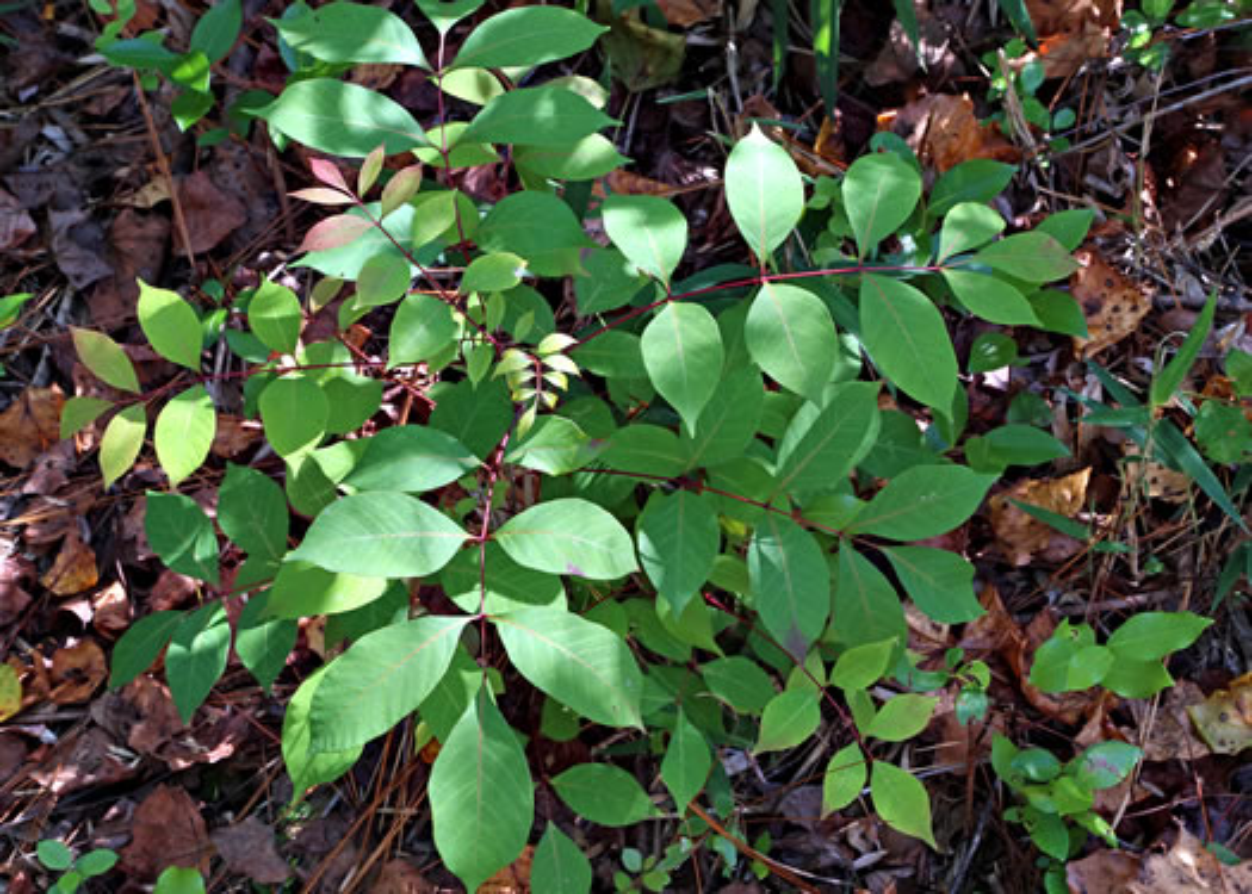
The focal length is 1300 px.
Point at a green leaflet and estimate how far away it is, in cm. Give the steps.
Position in the image: (380, 537)
Edge pixels: (289, 554), (466, 535)
Apparent size = √((466 - 289)² + (554 - 535)²) = 178 px
Actual size ≈ 6.2 cm
Depth = focal length × actual size / apparent size = 1300 × 6.2 / 178 = 45.3 cm
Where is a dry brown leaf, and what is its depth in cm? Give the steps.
Position in the image: (947, 132)
Edge pixels: (881, 118), (1019, 153)
Apparent size = √((1019 - 881)² + (153 - 118)²) = 142 px
Actual size ≈ 7.9 cm
Depth = focal length × actual size / apparent size = 1300 × 7.9 / 142 = 72.3 cm
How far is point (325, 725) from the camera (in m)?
0.439
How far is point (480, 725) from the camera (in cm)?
46.2
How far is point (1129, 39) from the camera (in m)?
0.731
